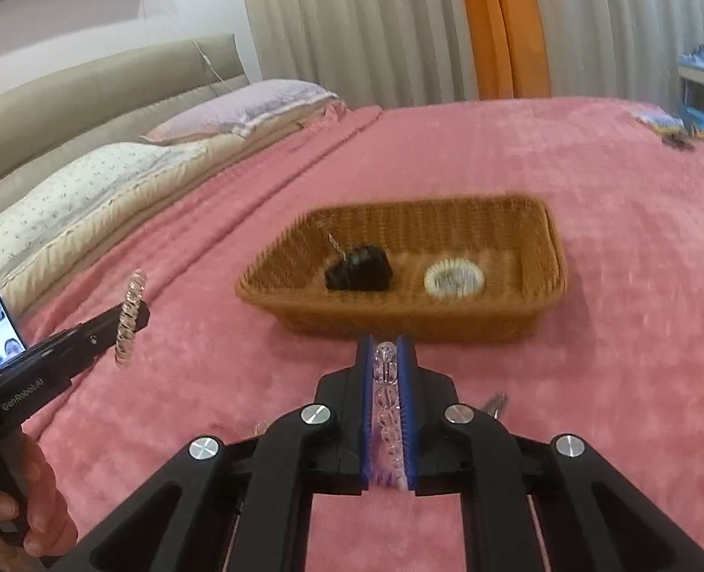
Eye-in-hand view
camera range to pixel (x=552, y=137): 0.687 meters
lens-to-pixel (x=133, y=466) distance: 0.243 meters
wicker basket pixel: (x=552, y=253)
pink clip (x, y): no pink clip in view
